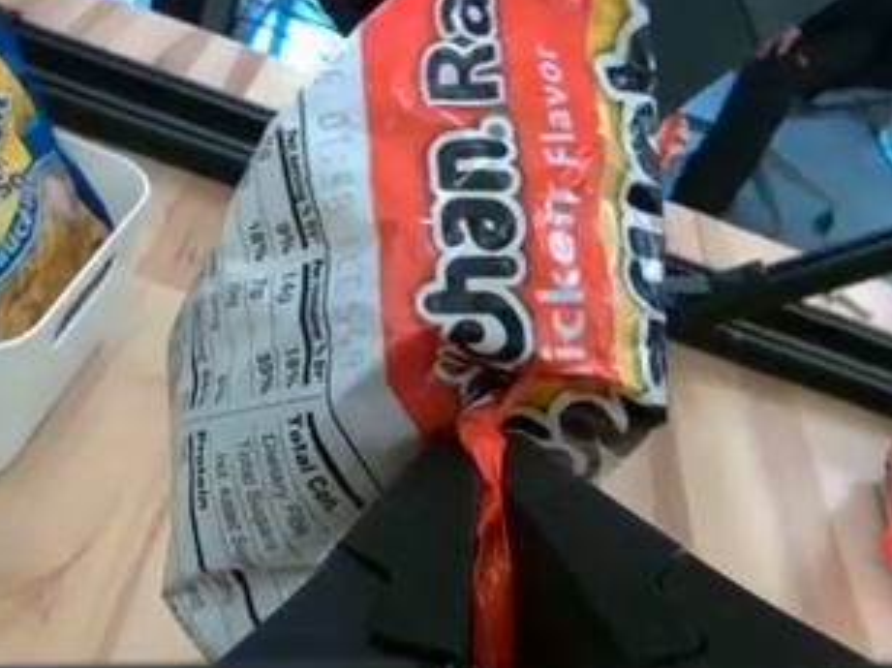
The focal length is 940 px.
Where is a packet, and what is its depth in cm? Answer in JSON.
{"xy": [498, 161], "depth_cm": 10.9}
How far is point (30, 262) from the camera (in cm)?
37.5
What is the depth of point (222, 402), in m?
0.121
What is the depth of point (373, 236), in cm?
11.0
